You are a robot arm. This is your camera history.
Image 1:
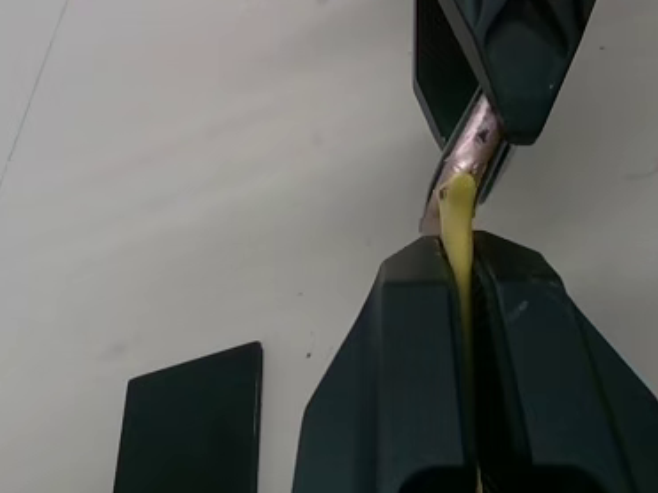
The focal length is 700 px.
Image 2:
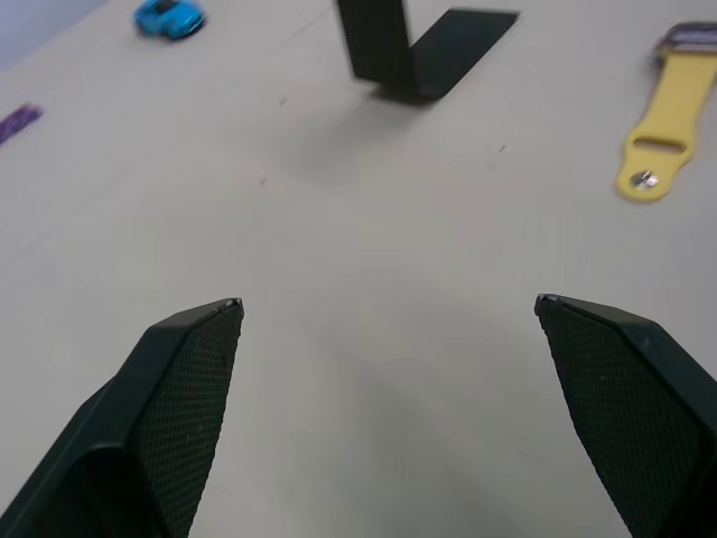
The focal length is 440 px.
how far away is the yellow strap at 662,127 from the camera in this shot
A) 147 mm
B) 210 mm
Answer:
B) 210 mm
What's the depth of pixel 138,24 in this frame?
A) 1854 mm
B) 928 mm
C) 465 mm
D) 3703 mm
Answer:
C) 465 mm
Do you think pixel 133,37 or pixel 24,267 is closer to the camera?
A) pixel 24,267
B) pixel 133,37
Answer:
A) pixel 24,267
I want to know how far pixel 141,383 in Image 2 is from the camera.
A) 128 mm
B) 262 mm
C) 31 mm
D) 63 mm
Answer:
D) 63 mm
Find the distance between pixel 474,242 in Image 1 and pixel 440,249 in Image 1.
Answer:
5 mm
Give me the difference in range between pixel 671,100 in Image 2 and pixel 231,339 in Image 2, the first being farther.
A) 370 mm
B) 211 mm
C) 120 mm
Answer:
C) 120 mm
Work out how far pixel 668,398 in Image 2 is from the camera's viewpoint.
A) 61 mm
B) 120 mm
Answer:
A) 61 mm
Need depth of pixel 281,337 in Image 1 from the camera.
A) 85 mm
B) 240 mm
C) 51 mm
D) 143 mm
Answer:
B) 240 mm
